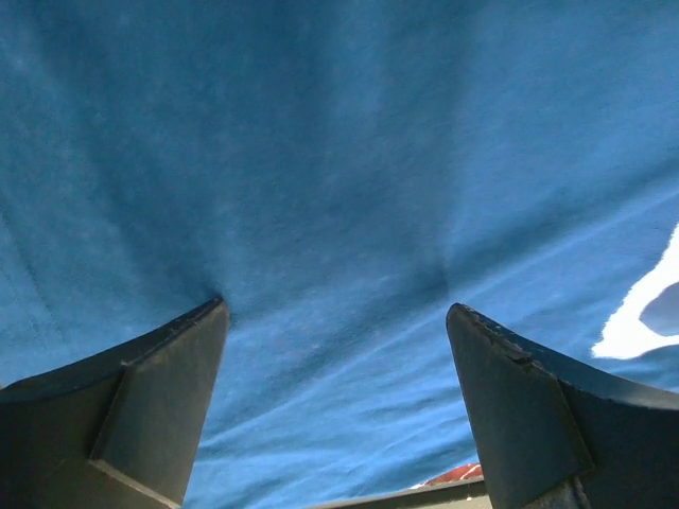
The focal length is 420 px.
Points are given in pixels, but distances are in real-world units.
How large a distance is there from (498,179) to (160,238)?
0.110 meters

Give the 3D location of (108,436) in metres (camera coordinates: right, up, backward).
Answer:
(-0.042, -0.032, -0.075)

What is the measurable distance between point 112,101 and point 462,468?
12.28 inches

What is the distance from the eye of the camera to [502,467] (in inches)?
3.85

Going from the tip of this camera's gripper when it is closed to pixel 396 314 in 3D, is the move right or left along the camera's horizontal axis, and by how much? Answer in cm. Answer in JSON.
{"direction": "right", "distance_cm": 2.5}

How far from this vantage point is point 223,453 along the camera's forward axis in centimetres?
22.0

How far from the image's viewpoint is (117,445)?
0.254 ft

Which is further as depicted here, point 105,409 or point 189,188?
point 189,188

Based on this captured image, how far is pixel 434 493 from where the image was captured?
0.324m

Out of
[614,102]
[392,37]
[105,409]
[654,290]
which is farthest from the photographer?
[654,290]

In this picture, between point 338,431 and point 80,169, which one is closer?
point 80,169

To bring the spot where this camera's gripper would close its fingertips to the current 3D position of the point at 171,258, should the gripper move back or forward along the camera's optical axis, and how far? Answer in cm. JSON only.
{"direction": "back", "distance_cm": 1.9}

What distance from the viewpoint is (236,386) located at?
183 mm

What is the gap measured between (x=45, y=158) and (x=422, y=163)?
103mm

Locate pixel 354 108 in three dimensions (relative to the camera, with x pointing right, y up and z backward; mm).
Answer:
(4, 41, -112)

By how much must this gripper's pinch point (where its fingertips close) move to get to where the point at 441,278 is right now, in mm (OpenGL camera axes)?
(41, 11, -13)

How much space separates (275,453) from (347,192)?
0.171 meters

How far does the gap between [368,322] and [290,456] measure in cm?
11.8

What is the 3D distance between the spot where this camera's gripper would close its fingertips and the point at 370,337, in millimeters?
37

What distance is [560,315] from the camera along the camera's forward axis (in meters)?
0.197

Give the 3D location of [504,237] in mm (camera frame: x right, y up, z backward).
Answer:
(61, 8, -155)

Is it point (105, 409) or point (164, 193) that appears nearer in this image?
point (105, 409)

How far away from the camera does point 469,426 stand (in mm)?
255

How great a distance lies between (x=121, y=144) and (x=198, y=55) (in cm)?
3.1

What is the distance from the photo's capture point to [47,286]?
0.418 feet

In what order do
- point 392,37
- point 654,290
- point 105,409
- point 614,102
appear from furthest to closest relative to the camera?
1. point 654,290
2. point 614,102
3. point 392,37
4. point 105,409

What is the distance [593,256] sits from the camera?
172 mm
